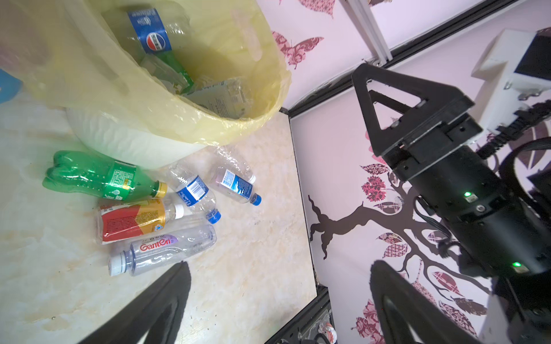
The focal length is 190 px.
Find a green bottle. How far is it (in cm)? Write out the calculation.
Position in the image: (83, 172)
Edge pixels: (103, 197), (108, 157)
Size in the image = sqrt((108 - 103)^2 + (197 - 157)^2) = 40 px
Physical size ≈ 6.3 cm
Distance from the camera = focal length * physical size / size in the image = 190 * 6.3 / 40 = 29.9 cm
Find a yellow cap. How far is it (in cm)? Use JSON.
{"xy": [163, 188], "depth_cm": 38.6}
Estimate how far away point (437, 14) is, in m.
0.539
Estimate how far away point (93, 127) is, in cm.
27.5
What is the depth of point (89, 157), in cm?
30.9
